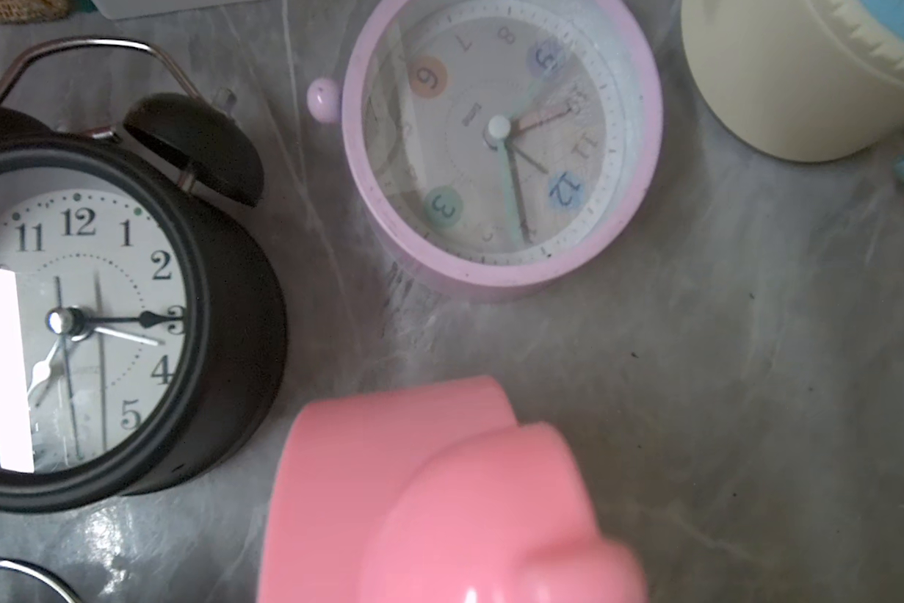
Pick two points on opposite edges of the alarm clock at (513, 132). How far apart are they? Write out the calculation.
Real size: about 8.3 cm
Edge pixels: (363, 26), (632, 216)
Apparent size = sqrt((632 - 363)^2 + (216 - 26)^2) = 329 px
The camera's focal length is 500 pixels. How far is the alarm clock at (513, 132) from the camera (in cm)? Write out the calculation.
Distance from the camera = focal length * real size / apparent size = 500 * 8.3 / 329 = 12.6 cm
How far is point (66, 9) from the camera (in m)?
0.158
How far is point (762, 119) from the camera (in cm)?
15.0
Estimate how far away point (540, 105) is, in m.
0.139
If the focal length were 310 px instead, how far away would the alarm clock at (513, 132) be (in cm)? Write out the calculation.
Distance from the camera = focal length * real size / apparent size = 310 * 8.3 / 329 = 7.8 cm
